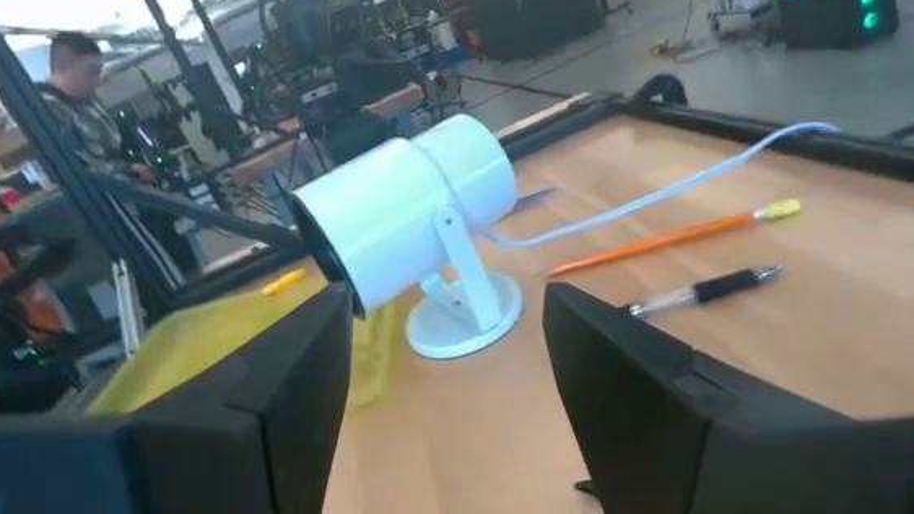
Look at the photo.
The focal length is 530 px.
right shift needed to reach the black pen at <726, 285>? yes
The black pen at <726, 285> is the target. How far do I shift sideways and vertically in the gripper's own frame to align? right by 19.8 cm and down by 10.6 cm
